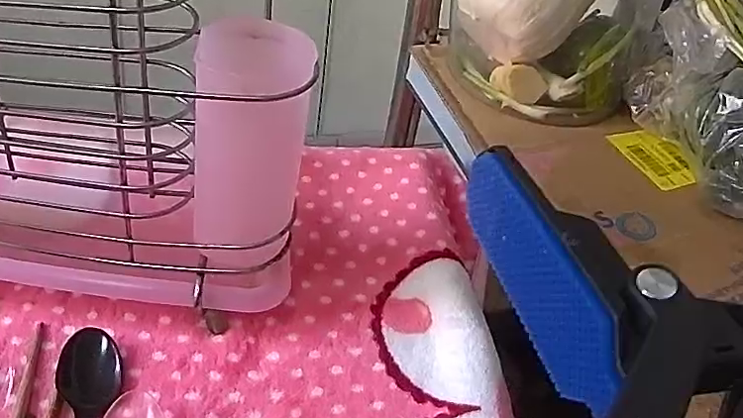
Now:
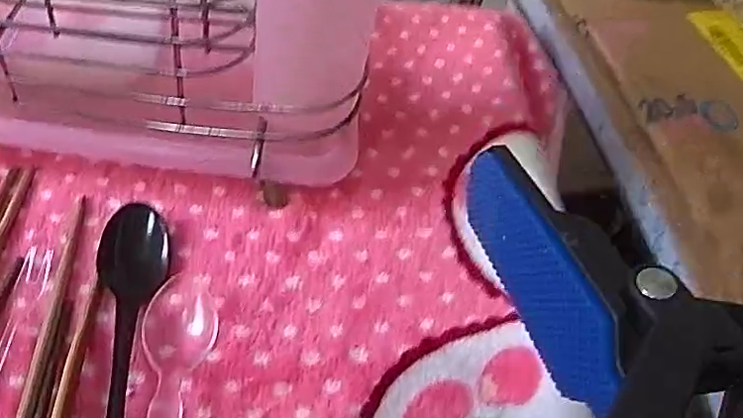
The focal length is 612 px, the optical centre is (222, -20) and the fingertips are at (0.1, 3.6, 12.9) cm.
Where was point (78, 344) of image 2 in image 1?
out of view
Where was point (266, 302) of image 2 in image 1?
[211, 414]
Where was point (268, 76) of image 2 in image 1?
[207, 218]
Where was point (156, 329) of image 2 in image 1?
out of view
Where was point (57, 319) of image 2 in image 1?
out of view
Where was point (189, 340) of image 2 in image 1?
out of view
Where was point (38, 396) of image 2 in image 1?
out of view
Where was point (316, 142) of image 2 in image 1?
[251, 275]
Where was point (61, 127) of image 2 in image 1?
[20, 260]
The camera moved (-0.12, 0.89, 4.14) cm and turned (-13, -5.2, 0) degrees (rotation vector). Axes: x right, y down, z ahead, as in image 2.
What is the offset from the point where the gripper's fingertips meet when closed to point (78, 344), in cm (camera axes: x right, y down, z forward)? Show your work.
Same point in image 1: out of view, so can't triangulate
Estimated depth ~ 23.2 cm
Right of the camera ~ -6.4 cm
Down from the camera ~ 16.2 cm
From the fingertips = (right, down, depth) - fingertips = (-6.4, 16.2, 23.2) - (0.1, 3.6, 12.9) = (-6.5, 12.6, 10.3) cm
Between the fingers? no
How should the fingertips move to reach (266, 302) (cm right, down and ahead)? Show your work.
Same point in image 1: (211, 414)
Lens distortion: too large to triangulate
Estimated depth ~ 25.8 cm
Right of the camera ~ 2.1 cm
Down from the camera ~ 15.1 cm
From the fingertips = (right, down, depth) - fingertips = (2.1, 15.1, 25.8) - (0.1, 3.6, 12.9) = (2.0, 11.5, 12.9) cm
Between the fingers? no
